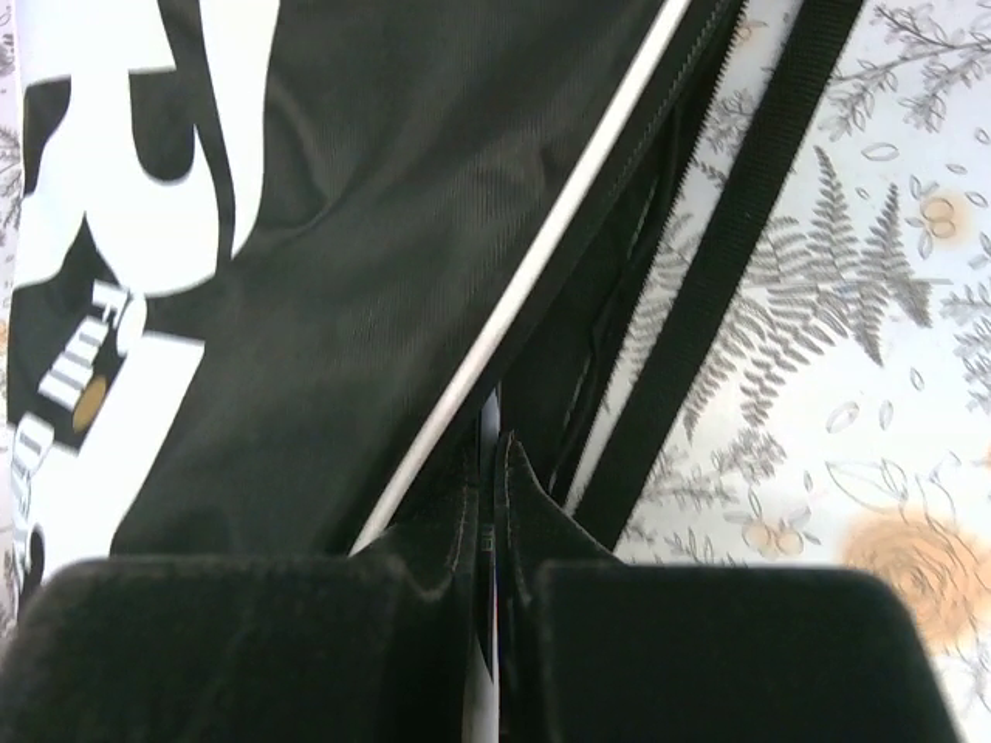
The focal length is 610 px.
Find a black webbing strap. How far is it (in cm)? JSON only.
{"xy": [810, 39], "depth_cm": 21.3}
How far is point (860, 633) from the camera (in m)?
0.03
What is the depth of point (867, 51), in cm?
20.9
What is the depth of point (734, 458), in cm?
21.2
